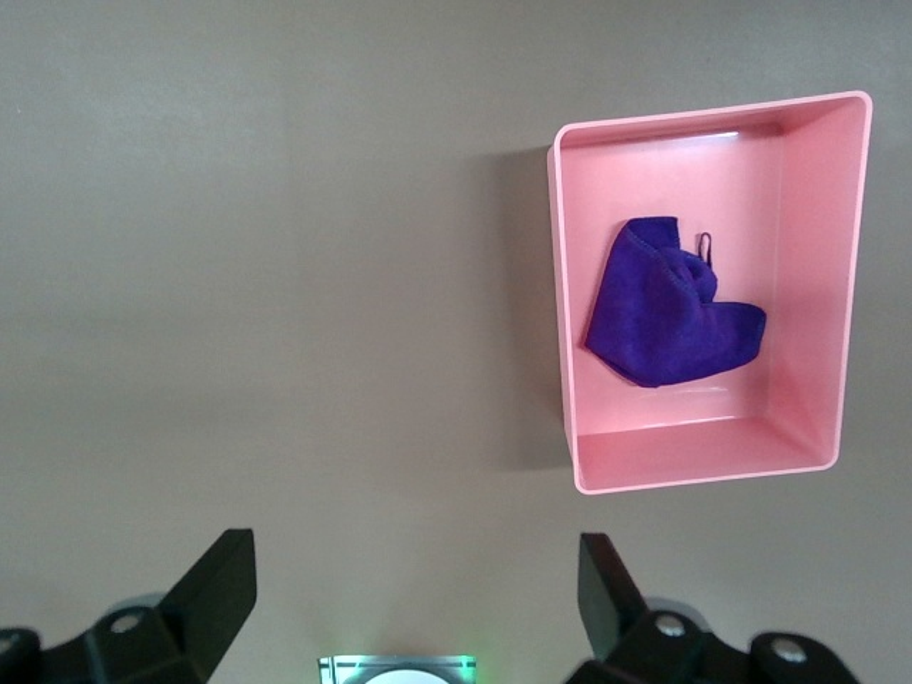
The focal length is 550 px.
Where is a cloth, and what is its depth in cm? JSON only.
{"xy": [670, 307], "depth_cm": 52.1}
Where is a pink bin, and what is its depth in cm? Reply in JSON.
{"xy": [570, 429], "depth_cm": 49.6}
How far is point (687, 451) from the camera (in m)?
0.545
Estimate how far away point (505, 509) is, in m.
0.624
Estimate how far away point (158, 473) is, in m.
0.610
